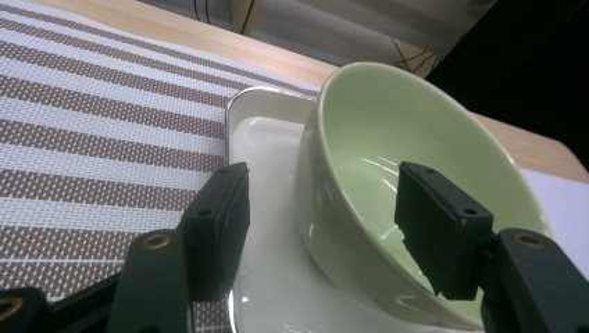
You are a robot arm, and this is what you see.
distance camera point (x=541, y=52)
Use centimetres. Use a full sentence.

Point (x=541, y=52) sits 107 cm from the camera.

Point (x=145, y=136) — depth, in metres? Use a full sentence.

The depth of point (x=145, y=136) is 0.15 m.

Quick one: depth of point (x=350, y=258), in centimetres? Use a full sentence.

In this image, the depth of point (x=350, y=258) is roughly 10 cm.

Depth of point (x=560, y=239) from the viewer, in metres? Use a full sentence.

The camera sees point (x=560, y=239) at a depth of 0.27 m.

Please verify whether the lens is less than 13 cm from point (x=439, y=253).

Yes

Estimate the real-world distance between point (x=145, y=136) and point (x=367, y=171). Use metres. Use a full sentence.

The actual distance between point (x=145, y=136) and point (x=367, y=171) is close to 0.12 m.

